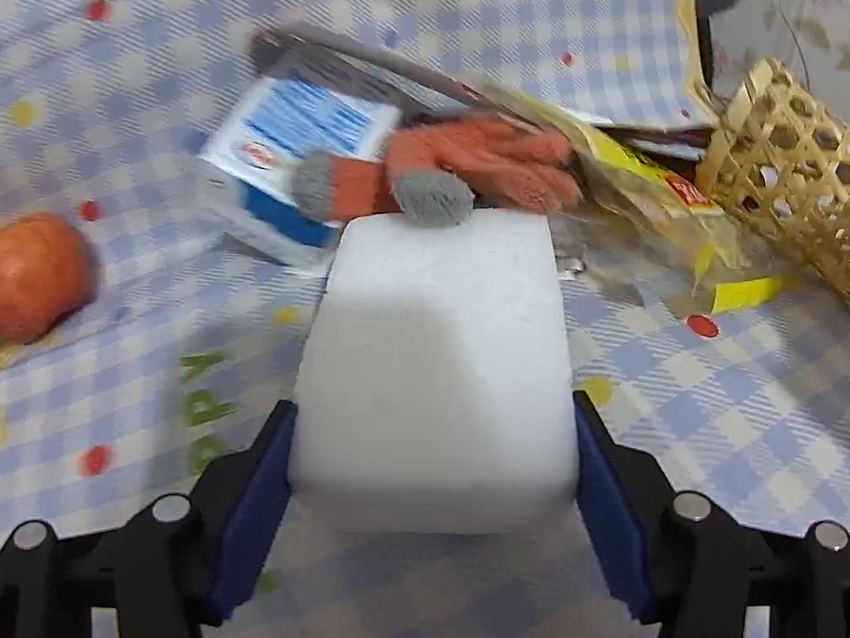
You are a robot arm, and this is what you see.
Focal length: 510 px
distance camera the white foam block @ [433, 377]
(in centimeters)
11.6
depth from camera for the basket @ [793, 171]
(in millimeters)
191
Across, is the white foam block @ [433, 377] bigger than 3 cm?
Yes
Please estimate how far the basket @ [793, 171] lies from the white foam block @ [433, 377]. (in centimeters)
19.9
